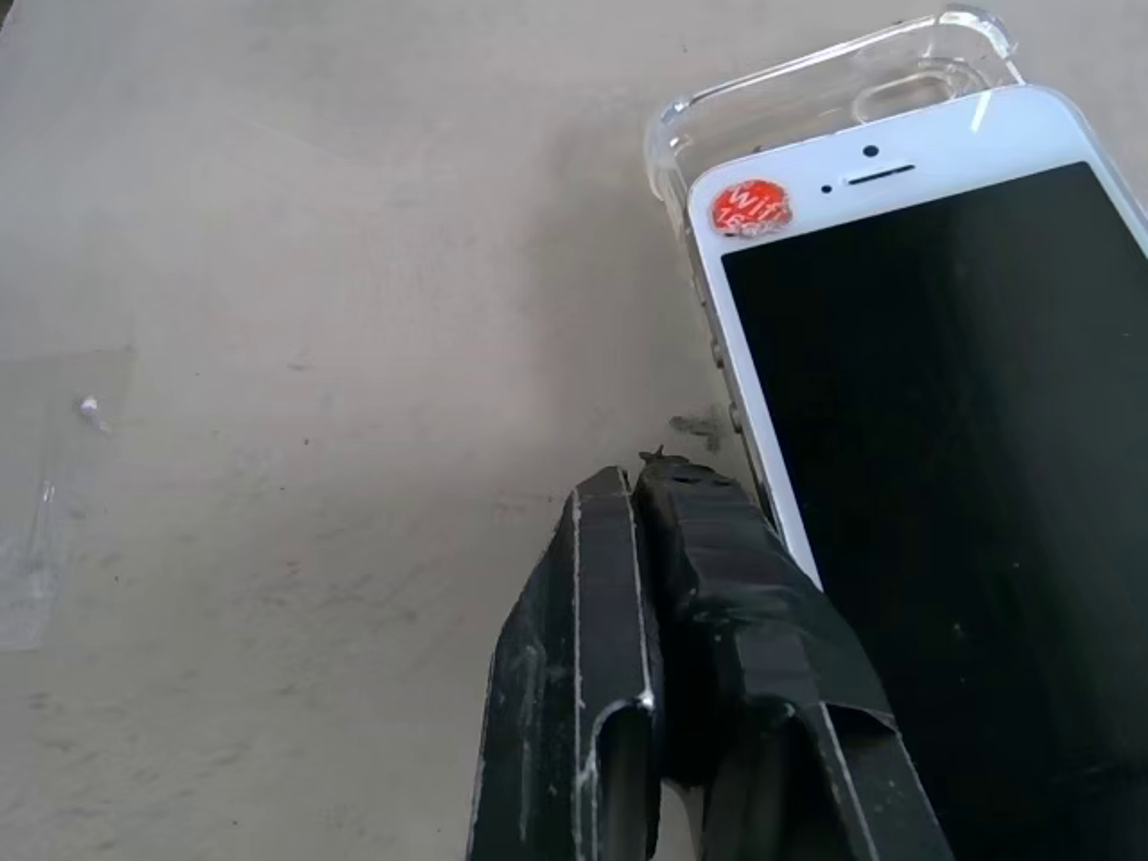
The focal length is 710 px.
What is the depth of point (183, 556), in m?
0.112
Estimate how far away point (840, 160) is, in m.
0.103
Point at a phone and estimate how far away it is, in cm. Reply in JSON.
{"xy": [978, 565], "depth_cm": 8.4}
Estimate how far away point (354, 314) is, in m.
0.122
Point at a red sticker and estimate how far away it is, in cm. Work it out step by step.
Location: (750, 207)
Edge pixels: (713, 221), (786, 196)
Size in the image = √((786 - 713)² + (221 - 196)²) = 77 px
True size ≈ 1.1 cm
Depth = focal length · true size / size in the image = 710 · 1.1 / 77 = 10.1 cm
